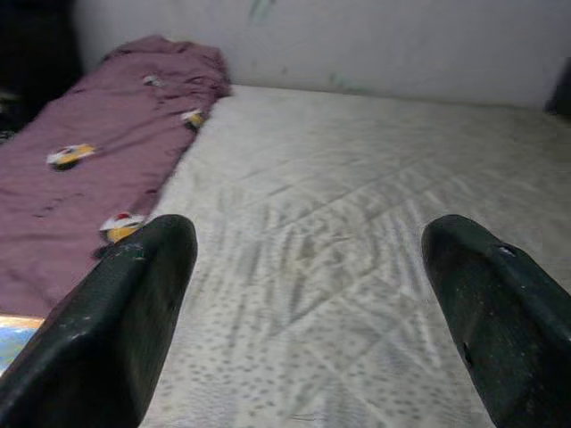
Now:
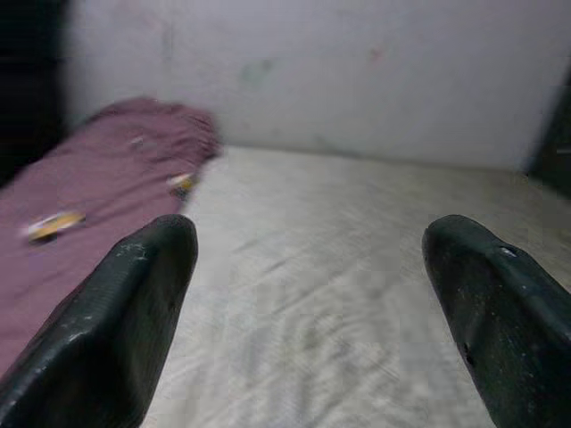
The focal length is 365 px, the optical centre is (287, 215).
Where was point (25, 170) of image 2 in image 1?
[45, 107]
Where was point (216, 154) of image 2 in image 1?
[225, 92]
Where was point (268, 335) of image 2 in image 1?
[267, 247]
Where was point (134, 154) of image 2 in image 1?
[146, 92]
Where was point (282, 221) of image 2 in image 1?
[287, 153]
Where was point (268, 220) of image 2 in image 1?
[273, 152]
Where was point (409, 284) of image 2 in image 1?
[406, 208]
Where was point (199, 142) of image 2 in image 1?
[209, 79]
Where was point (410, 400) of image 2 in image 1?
[393, 300]
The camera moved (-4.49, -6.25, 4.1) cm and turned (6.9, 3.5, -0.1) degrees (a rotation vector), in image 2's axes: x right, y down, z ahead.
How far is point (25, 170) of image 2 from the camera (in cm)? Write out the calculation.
Same point in image 1: (45, 107)
Lens distortion: small
Corrected for the turn = (45, 107) rotated by (-6.9, -3.5, 0.1) degrees = (19, 149)
Shift in y = 149 - 170 = -21 px
Pixels from centre = 149 - 215 = -66 px
Depth = (focal length · move down - pixels from centre · move ahead) / shift = (365 · (-6.25) - (-66) · 4.1) / (-21) = (-2281.25 - (-270.6)) / (-21) = -2010.65 / (-21) = 95.7 cm
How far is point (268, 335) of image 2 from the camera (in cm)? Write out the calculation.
Same point in image 1: (267, 247)
Lens distortion: small
Corrected for the turn = (267, 247) rotated by (-6.9, -3.5, 0.1) degrees = (244, 292)
Shift in y = 292 - 335 = -43 px
Pixels from centre = 292 - 215 = 77 px
Depth = (focal length · move down - pixels from centre · move ahead) / shift = (365 · (-6.25) - 77 · 4.1) / (-43) = (-2281.25 - 315.7) / (-43) = -2596.95 / (-43) = 60.4 cm
